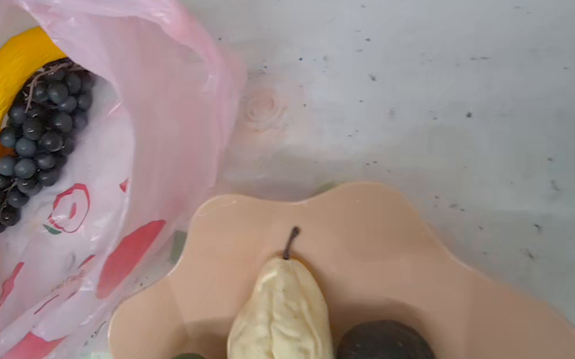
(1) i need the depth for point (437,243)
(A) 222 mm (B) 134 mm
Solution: (A)
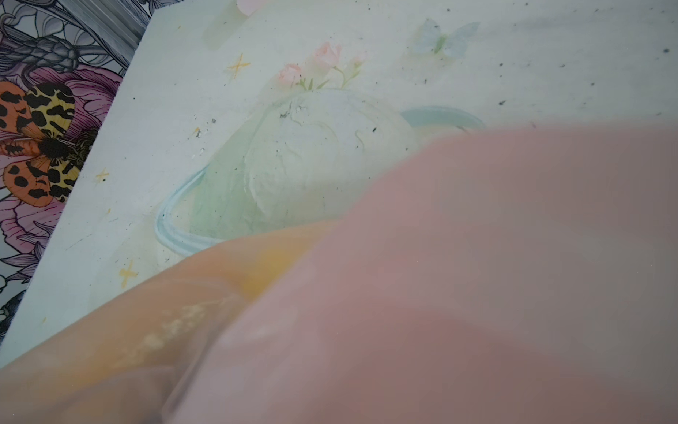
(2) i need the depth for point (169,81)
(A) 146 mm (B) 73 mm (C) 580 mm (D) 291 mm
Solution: (D)
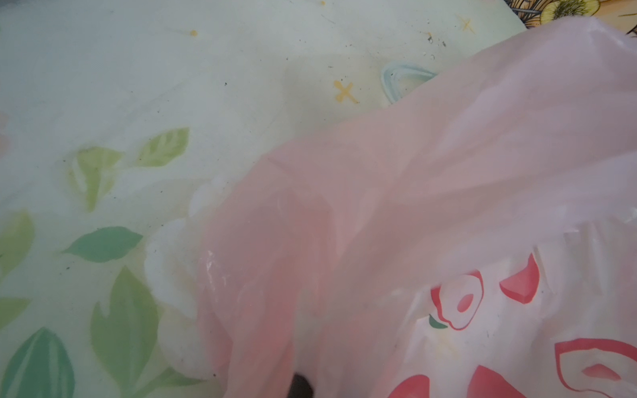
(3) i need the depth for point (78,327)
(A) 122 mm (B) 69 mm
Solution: (A)
